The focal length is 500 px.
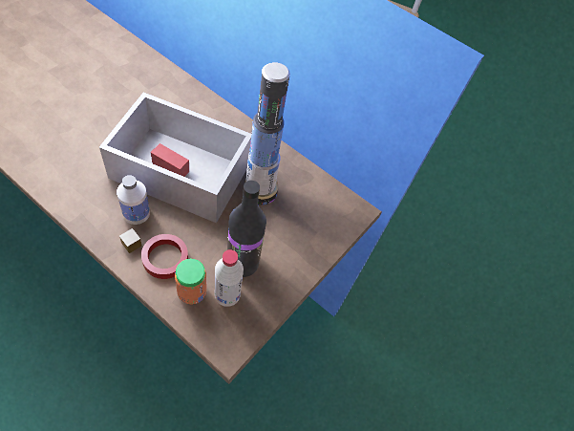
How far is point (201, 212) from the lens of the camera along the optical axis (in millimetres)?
1205

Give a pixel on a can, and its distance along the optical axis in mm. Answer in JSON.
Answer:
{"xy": [272, 95], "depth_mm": 962}

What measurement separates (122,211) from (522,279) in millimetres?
1859

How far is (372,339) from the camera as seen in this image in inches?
80.78

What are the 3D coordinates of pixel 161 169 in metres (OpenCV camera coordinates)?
(-0.285, -0.104, 1.136)

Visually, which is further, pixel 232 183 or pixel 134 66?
pixel 134 66

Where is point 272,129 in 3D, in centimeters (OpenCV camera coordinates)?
(-3.0, -17.8, 104.6)

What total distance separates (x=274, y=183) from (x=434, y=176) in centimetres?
155.0

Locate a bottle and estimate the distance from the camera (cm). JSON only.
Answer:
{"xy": [228, 279], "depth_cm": 99.8}

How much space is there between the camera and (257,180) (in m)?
1.183

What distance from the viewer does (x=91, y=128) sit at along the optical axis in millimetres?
1325

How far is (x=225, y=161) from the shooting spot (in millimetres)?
1320

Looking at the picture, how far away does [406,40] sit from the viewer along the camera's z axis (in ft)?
3.451

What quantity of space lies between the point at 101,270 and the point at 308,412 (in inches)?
39.51

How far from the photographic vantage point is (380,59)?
1.123 m

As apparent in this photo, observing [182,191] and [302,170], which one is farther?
[302,170]

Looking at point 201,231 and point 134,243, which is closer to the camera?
point 134,243

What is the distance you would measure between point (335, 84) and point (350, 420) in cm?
124.8

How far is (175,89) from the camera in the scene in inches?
56.68
